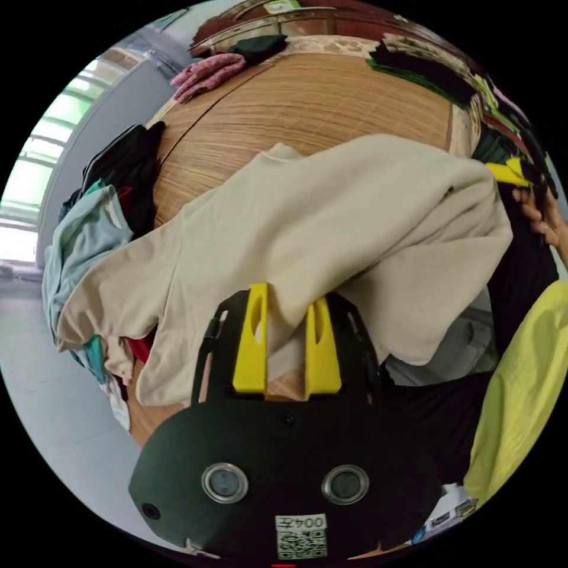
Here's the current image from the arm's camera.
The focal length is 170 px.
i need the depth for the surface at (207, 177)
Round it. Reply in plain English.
The surface at (207, 177) lies at roughly 36 centimetres from the camera.
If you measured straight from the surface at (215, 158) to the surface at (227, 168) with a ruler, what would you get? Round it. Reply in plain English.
distance from the surface at (215, 158) to the surface at (227, 168) is roughly 8 centimetres
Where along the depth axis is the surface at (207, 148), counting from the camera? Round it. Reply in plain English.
The distance between the lens and the surface at (207, 148) is 37 centimetres.
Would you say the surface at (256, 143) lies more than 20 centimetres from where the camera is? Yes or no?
yes
